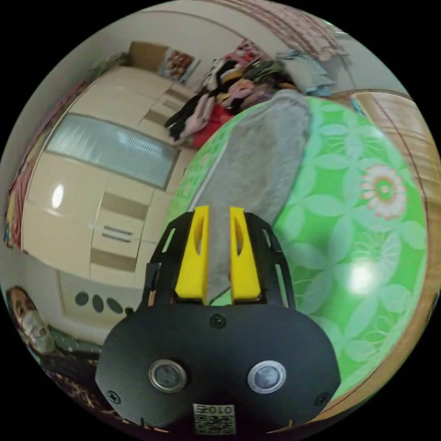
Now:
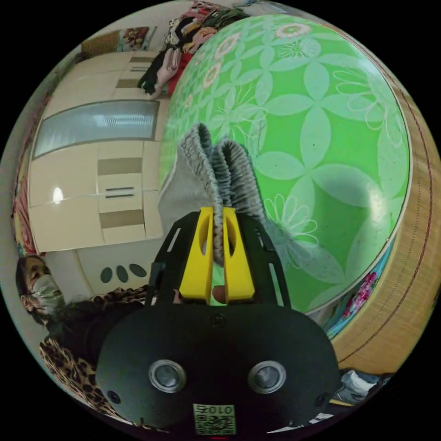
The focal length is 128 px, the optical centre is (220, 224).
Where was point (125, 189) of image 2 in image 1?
[123, 233]
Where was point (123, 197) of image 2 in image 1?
[120, 240]
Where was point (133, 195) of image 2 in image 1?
[130, 241]
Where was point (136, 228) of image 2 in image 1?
[124, 274]
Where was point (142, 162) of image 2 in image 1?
[147, 210]
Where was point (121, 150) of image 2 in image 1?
[129, 191]
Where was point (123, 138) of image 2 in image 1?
[135, 179]
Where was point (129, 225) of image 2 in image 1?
[119, 269]
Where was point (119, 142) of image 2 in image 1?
[130, 181]
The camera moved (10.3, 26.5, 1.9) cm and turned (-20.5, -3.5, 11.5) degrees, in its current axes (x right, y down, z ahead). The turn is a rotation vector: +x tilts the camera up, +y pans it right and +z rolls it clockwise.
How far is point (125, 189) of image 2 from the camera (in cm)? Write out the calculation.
Match in image 1: (123, 233)
Lens distortion: too large to triangulate
Estimated depth ≈ 119.1 cm
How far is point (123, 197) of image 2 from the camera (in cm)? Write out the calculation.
Match in image 1: (120, 240)
Lens distortion: too large to triangulate
Estimated depth ≈ 120.3 cm
